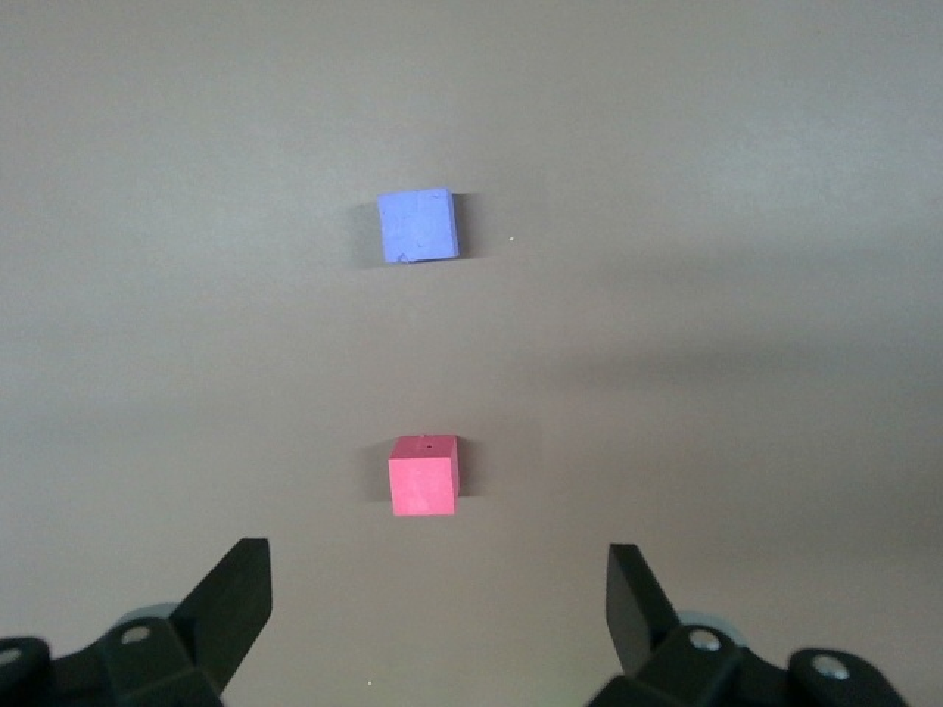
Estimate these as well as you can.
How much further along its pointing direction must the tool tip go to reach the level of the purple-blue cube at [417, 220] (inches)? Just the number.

13.5

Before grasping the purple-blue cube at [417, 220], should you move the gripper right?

no

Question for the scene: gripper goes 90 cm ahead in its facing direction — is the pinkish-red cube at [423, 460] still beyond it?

no

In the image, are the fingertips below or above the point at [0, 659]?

above

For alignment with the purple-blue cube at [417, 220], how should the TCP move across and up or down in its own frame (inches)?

1.6 left; 6.0 up

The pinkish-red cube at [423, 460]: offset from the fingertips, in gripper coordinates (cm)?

4.0 left; 6.6 down; 37.2 forward

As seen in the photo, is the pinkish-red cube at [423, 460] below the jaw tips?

no

